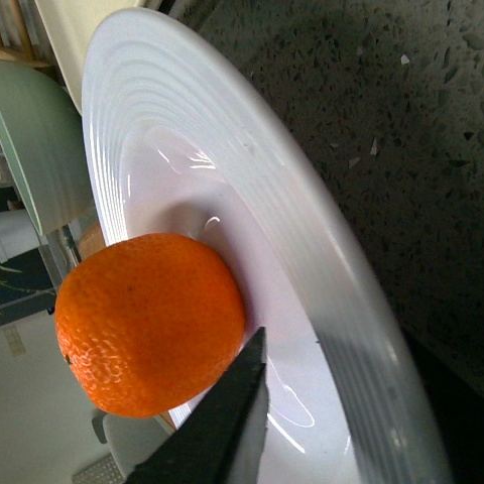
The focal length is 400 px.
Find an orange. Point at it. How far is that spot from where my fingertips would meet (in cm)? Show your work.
Where the fingertips would meet: pixel (320, 337), depth ≈ 10.0 cm
Orange: pixel (150, 320), depth ≈ 13.5 cm
Forward = object depth − fingertip depth = 13.5 − 10.0 = 3.5 cm
Right of the fingertips ≈ -5.4 cm
Down from the fingertips ≈ 0.2 cm
Total distance = √(forward² + right² + down²) = √(3.5² + (-5.4)² + 0.2²) = 6.4 cm
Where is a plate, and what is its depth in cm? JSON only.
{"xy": [191, 156], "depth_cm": 14.0}
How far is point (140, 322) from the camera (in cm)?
13.4
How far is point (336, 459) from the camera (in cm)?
13.8
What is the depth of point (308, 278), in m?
0.069
